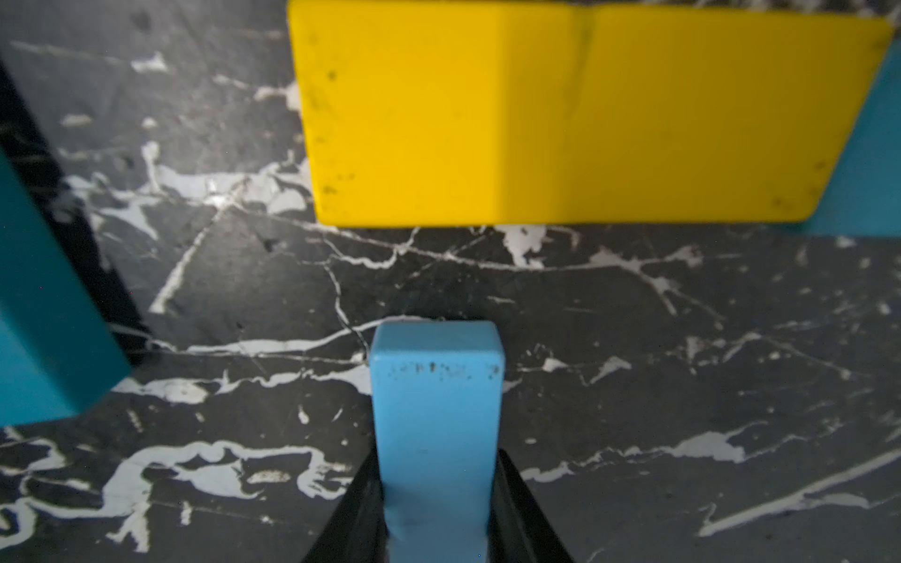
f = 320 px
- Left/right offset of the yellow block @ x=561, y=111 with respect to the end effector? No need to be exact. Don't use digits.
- Two centimetres right
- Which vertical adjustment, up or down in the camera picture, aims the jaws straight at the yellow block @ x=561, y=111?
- Up
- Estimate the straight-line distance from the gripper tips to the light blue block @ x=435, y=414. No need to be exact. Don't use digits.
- Four centimetres
